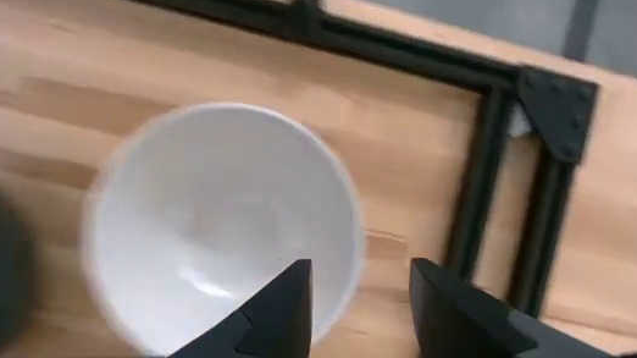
how far to the black frame rail @ (555, 97) from gripper tips in each direction
Answer in cm.
15.2 cm to the right, 3.1 cm up, 19.5 cm forward
Is the bowl @ (221, 198) positioned to the left or right of the gripper in this frame?
left
After a 40 cm push forward along its pointing axis, is the end effector still shy of the bowl @ (221, 198)?
no
